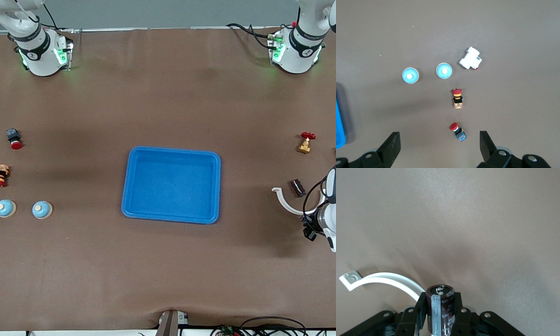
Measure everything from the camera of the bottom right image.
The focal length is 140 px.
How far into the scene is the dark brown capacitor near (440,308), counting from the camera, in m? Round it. About 0.13 m
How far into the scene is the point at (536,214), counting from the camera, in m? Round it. About 0.16 m
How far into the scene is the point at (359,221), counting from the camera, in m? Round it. About 0.20 m
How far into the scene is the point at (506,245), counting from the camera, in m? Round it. About 0.18 m
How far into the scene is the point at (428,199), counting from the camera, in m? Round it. About 0.18 m
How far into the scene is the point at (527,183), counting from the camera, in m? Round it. About 0.16 m
